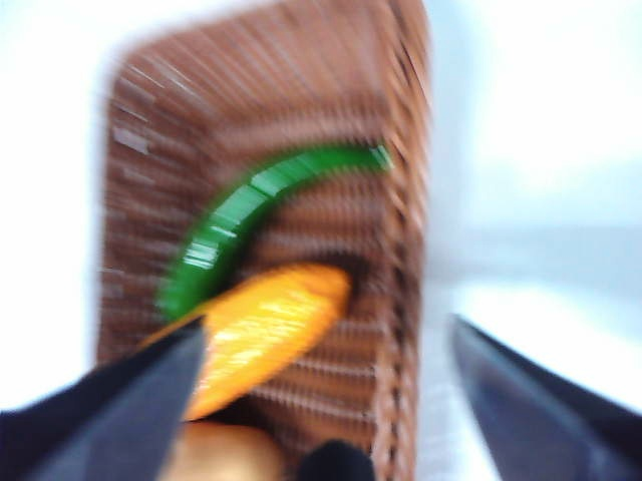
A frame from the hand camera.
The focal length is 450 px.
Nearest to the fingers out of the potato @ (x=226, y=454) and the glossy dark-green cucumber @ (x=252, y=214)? the potato
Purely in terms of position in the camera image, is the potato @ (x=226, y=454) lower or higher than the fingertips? lower
